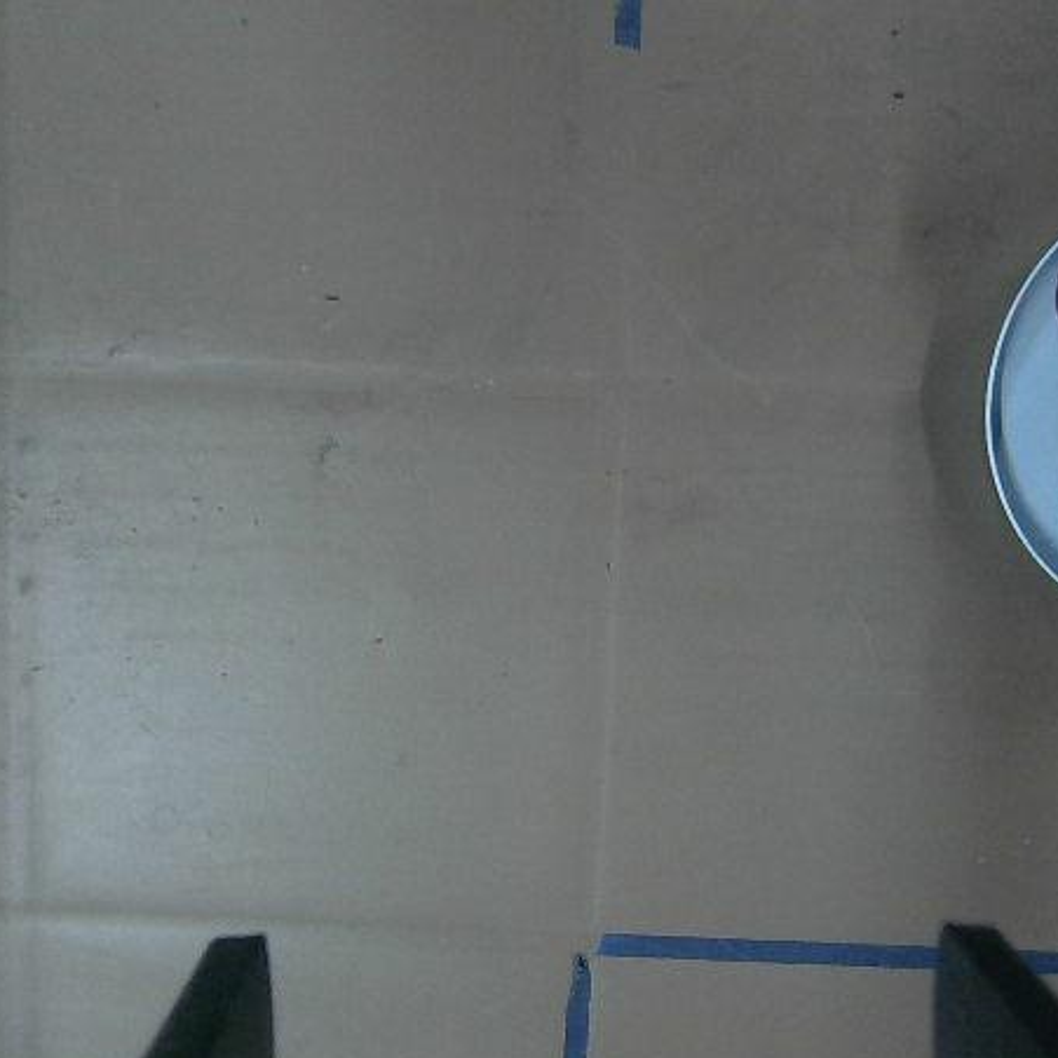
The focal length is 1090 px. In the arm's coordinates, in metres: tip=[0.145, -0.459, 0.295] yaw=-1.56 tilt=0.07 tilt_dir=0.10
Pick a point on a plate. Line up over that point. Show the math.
Plate: pixel (1052, 404)
Going straight down, the gripper lands at: (556, 676)
Error right in the picture: about 0.200 m
Error up in the picture: about 0.107 m
Picture right, in the arm's axes = (cos(yaw), sin(yaw)) = (cos(-1.56), sin(-1.56)) = (0.011, -1.000)
Picture up, in the arm's axes = (-sin(yaw), cos(yaw)) = (1.000, 0.011)
Move = error right * picture right + error up * picture up = 0.200 * (0.011, -1.000) + 0.107 * (1.000, 0.011) = (0.109, -0.199) m
Goal = tip + move = (0.145, -0.459) + (0.109, -0.199) = (0.254, -0.658) m
Distance to move = sqrt(0.109^2 + (-0.199)^2) = 0.227 m
Lined up already (within 0.02 m)? 0.227 >= 0.02, so no
